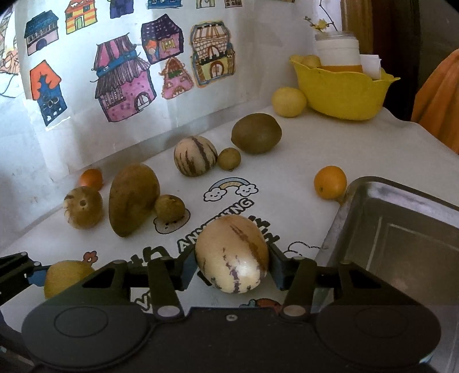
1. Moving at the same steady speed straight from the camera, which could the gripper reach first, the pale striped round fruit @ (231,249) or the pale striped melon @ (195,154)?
The pale striped round fruit
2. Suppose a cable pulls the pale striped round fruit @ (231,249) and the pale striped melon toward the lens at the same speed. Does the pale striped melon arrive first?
No
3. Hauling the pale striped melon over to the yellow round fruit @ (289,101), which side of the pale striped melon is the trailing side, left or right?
Left
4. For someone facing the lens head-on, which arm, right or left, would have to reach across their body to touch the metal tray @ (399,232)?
Right
